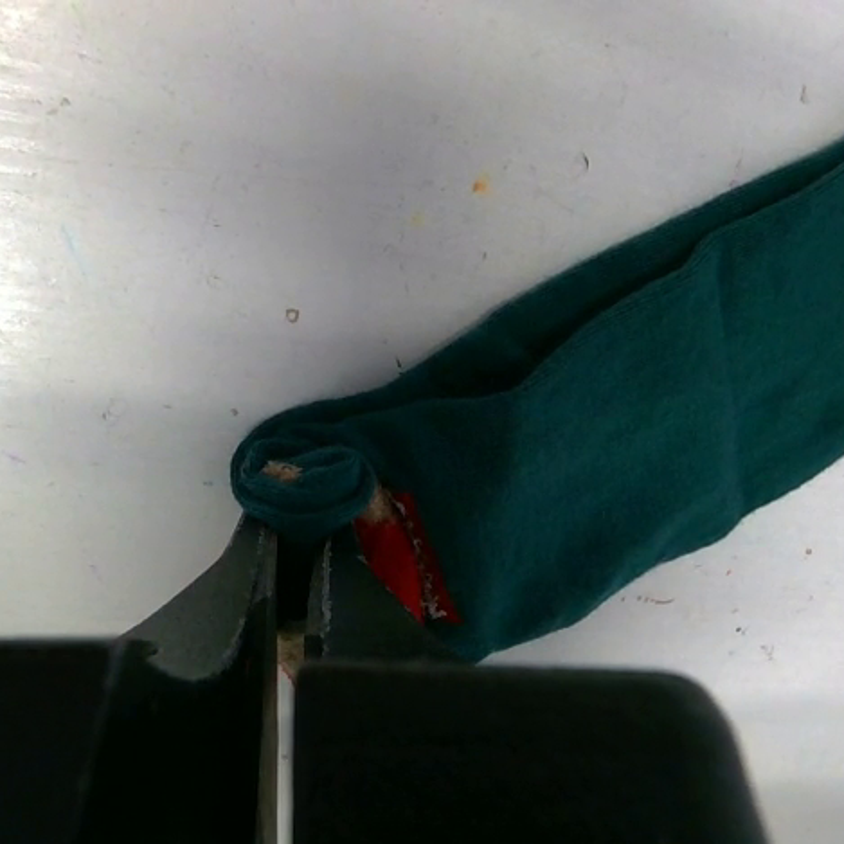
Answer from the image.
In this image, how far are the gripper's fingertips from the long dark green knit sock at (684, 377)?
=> ~9.1 cm
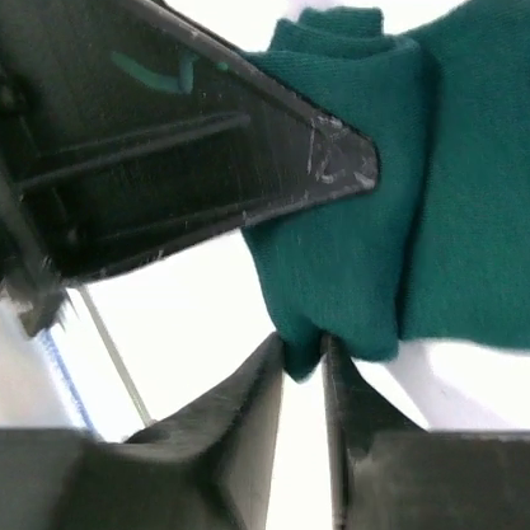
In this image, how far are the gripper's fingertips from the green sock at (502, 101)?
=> ~8.4 cm
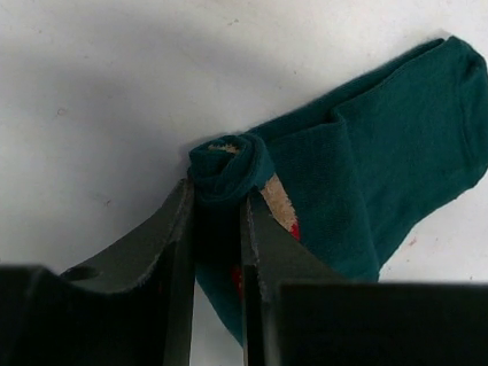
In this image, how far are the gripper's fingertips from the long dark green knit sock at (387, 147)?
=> ~8.5 cm
